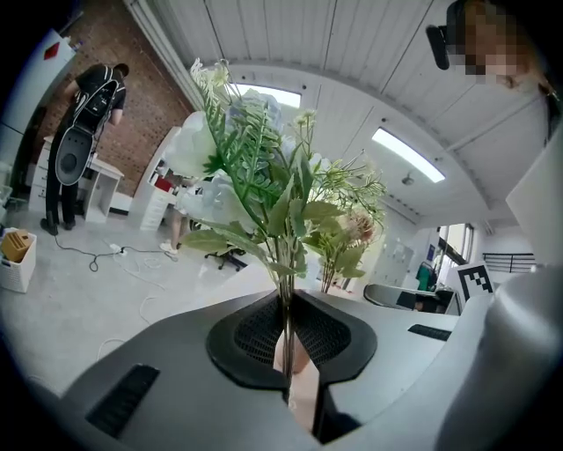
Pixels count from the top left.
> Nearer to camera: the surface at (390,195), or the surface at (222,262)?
the surface at (222,262)
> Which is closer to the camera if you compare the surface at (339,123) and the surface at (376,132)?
the surface at (376,132)
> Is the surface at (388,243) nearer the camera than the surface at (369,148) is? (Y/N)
N
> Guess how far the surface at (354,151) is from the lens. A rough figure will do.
about 2.2 m
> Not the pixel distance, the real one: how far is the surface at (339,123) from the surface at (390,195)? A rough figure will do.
about 2.2 m
